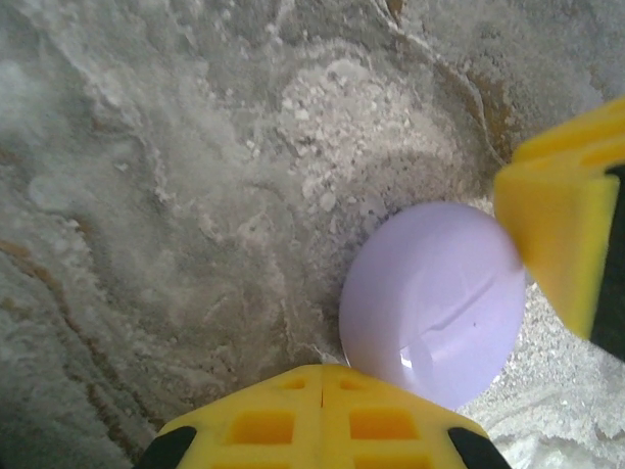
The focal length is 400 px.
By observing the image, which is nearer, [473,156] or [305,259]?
[305,259]

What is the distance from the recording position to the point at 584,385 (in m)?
0.165

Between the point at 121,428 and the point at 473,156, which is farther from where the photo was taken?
the point at 473,156

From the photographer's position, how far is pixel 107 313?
0.237ft

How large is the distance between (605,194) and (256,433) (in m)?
0.069

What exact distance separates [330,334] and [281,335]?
0.044 ft

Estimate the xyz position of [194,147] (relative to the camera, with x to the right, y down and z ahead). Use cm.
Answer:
(-2.2, -1.6, 7.5)

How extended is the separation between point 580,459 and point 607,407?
2.6 cm

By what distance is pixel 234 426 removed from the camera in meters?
0.065

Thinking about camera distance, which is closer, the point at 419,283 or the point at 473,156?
the point at 419,283

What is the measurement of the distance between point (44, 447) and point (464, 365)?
82 millimetres

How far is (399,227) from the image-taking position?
0.087 meters

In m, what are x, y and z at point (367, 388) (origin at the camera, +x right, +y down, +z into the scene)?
(0.011, 0.030, 0.077)

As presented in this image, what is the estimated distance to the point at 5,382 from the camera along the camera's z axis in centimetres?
6.6

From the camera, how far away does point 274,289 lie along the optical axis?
88mm

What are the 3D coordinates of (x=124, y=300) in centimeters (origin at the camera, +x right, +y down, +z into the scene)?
(-3.5, 1.2, 7.3)

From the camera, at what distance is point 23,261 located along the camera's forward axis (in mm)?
65

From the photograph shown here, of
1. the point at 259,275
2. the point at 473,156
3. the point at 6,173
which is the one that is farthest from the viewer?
the point at 473,156

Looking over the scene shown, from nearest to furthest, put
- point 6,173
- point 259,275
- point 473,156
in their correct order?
point 6,173, point 259,275, point 473,156

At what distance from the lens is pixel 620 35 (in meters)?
0.138

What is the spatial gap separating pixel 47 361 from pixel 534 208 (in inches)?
3.79

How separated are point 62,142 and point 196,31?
0.100 feet

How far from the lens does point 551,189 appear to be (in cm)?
7.3
